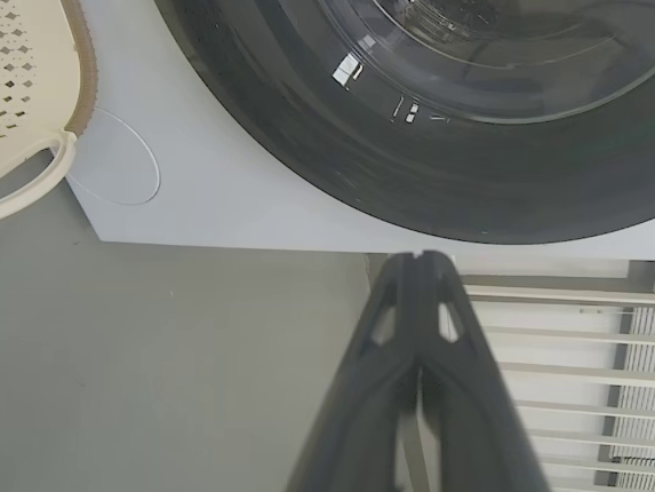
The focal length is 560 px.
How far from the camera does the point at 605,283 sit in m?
1.435

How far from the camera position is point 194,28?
1.212 feet

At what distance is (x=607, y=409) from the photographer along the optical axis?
5.310 feet

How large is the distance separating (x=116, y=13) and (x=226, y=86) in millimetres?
115

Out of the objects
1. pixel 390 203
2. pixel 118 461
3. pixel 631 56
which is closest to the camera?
pixel 631 56

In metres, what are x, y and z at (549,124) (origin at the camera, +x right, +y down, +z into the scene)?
(0.157, -0.085, 0.371)

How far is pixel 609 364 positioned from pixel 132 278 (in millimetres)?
1402

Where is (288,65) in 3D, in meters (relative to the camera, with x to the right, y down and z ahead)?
(-0.027, -0.122, 0.378)

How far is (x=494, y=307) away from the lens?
1.574 metres

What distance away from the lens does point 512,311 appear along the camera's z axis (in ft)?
5.172

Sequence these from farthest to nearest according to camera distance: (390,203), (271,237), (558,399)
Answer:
(558,399)
(271,237)
(390,203)

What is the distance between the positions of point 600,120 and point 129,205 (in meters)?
0.425

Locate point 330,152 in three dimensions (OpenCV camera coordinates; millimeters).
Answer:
(3, -68, 410)

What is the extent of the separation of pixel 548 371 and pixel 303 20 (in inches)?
59.76

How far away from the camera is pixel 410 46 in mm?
396

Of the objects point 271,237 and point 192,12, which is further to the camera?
point 271,237

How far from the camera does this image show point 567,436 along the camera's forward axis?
1.738 m

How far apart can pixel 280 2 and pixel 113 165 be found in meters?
0.248

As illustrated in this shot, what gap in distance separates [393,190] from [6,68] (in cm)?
30.2

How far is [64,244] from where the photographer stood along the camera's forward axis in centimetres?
60.4

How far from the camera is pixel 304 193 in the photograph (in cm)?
49.4

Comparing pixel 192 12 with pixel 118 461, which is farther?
pixel 118 461

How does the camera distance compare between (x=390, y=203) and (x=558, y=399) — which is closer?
(x=390, y=203)
